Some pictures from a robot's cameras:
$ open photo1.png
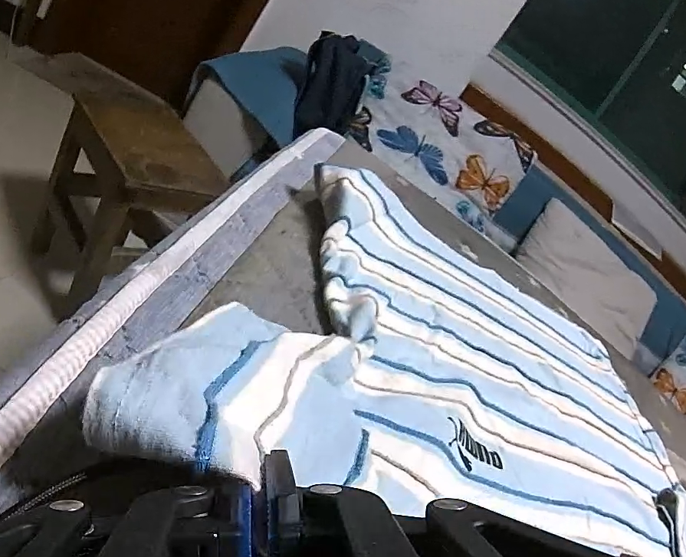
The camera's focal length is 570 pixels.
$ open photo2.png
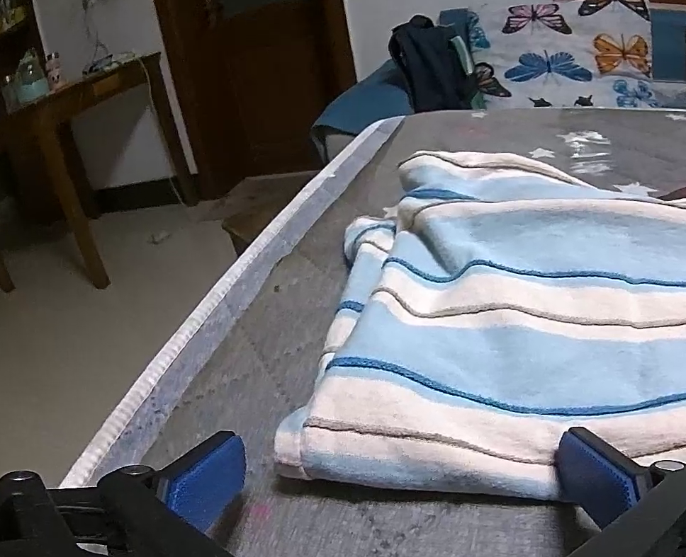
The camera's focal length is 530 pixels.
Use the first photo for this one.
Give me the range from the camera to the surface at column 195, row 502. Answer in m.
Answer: 0.10 m
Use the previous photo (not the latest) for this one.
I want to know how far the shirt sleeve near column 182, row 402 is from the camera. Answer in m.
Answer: 0.15 m
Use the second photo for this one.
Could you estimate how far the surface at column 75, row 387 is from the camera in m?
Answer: 1.50 m
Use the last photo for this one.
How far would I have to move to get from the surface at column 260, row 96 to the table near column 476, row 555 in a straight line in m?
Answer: 2.57 m
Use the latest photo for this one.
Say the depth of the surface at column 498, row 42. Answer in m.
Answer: 1.55 m
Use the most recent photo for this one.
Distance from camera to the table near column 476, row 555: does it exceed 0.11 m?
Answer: yep
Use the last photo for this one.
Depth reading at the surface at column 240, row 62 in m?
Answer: 2.41 m
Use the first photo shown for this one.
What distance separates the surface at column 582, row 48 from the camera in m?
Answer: 2.52 m
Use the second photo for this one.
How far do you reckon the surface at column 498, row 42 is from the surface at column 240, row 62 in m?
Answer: 1.35 m
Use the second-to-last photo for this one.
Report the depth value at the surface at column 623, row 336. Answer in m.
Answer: 1.93 m
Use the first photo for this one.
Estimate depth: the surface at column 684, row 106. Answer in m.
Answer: 2.54 m
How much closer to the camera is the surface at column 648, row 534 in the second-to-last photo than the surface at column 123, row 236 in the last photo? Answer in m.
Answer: 2.12 m
